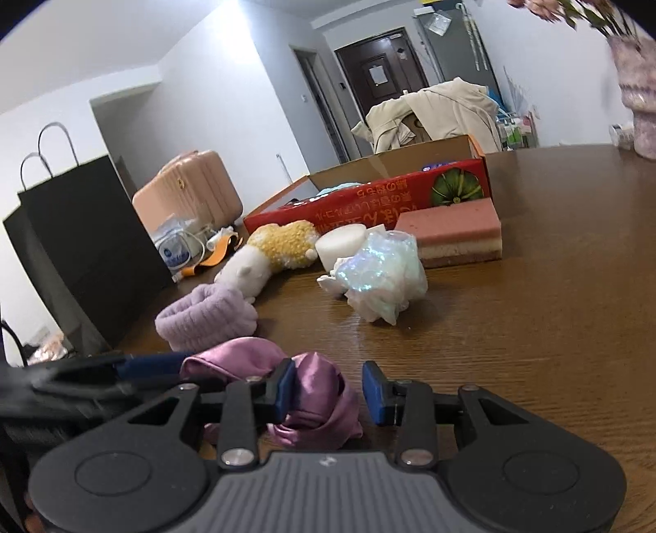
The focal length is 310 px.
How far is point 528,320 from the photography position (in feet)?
0.548

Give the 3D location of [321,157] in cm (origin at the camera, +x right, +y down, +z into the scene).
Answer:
(-9.7, -148.9, 304.7)

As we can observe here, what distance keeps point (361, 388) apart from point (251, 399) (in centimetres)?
10.8

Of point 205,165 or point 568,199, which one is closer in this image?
point 568,199

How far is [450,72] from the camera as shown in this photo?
2.098 m

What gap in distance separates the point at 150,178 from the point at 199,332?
4359 millimetres

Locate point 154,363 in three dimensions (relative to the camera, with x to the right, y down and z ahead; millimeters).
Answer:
(-106, 41, 160)

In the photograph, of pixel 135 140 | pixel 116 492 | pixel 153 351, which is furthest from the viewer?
pixel 135 140

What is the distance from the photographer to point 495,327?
0.176 m

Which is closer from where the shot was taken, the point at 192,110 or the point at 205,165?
the point at 205,165

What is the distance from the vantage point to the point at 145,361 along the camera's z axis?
155 millimetres

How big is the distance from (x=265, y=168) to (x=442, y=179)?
9.783 ft

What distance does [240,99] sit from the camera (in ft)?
8.161

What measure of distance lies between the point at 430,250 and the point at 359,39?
4868mm

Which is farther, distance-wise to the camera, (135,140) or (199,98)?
(135,140)

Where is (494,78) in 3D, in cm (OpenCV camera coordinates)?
(149.8, -198.4, 194.4)

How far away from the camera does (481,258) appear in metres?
0.236

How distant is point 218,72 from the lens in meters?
2.348

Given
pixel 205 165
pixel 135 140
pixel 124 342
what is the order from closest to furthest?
pixel 124 342
pixel 205 165
pixel 135 140

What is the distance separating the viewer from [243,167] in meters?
2.970

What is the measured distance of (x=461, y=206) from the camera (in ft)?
0.884

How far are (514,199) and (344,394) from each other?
33.2 centimetres

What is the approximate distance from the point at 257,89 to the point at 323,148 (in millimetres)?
1020
